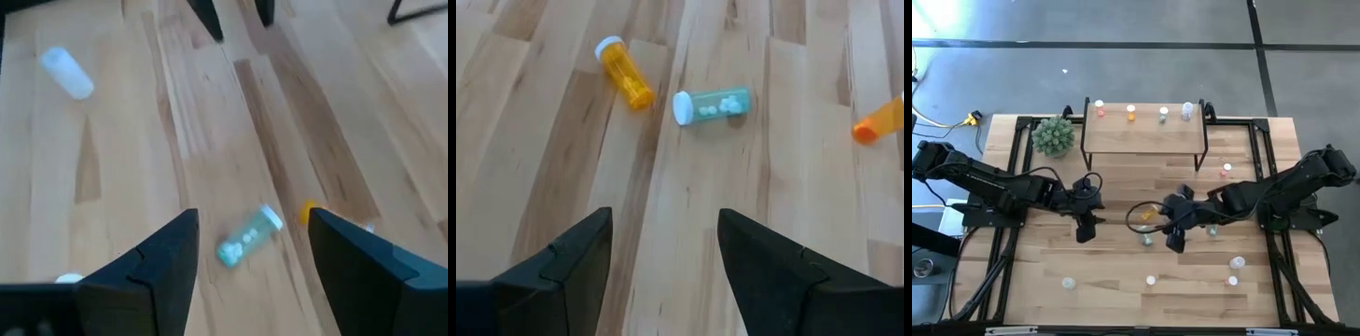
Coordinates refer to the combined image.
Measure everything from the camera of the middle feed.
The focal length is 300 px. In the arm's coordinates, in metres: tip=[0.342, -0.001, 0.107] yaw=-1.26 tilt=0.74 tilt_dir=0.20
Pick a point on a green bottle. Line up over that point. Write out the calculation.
Green bottle: pixel (713, 105)
Going straight down, the gripper lands at: (640, 260)
Gap right in the picture ≈ 0.060 m
Gap up in the picture ≈ 0.126 m
Picture right, in the arm's axes = (cos(yaw), sin(yaw)) = (cos(-1.26), sin(-1.26)) = (0.306, -0.952)
Picture up, in the arm's axes = (-sin(yaw), cos(yaw)) = (0.952, 0.306)
Move = gap right × picture right + gap up × picture up = 0.060 × (0.306, -0.952) + 0.126 × (0.952, 0.306) = (0.138, -0.019) m
New position = tip + move = (0.342, -0.001) + (0.138, -0.019) = (0.480, -0.020) m
Distance to move = √(0.138² + (-0.019)²) = 0.139 m
Lined up to begin with (within 0.02 m)? 0.139 ≥ 0.02, so no
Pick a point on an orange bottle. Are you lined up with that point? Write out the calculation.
Orange bottle: pixel (626, 72)
Going straight down, the gripper lands at: (640, 260)
Gap right in the picture ≈ -0.015 m
Gap up in the picture ≈ 0.153 m
Picture right, in the arm's axes = (cos(yaw), sin(yaw)) = (cos(-1.26), sin(-1.26)) = (0.306, -0.952)
Picture up, in the arm's axes = (-sin(yaw), cos(yaw)) = (0.952, 0.306)
Move = gap right × picture right + gap up × picture up = -0.015 × (0.306, -0.952) + 0.153 × (0.952, 0.306) = (0.141, 0.061) m
New position = tip + move = (0.342, -0.001) + (0.141, 0.061) = (0.483, 0.060) m
Distance to move = √(0.141² + 0.061²) = 0.154 m
Lined up (within 0.02 m)? 0.154 ≥ 0.02, so no
